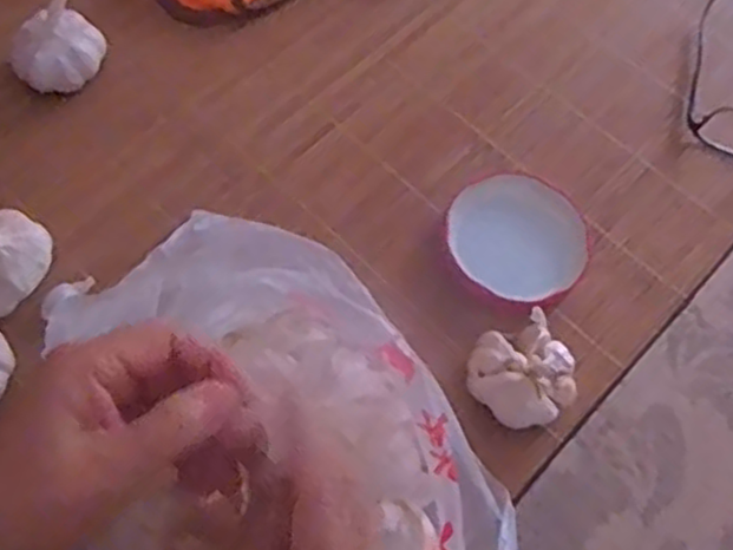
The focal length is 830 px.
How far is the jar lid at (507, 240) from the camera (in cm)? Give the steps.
Edge pixels: (442, 238), (588, 238)
Actual size ≈ 8.3 cm
Size in pixels = 588 - 442 = 146 px
Depth = focal length × actual size / size in pixels = 830 × 8.3 / 146 = 47.2 cm
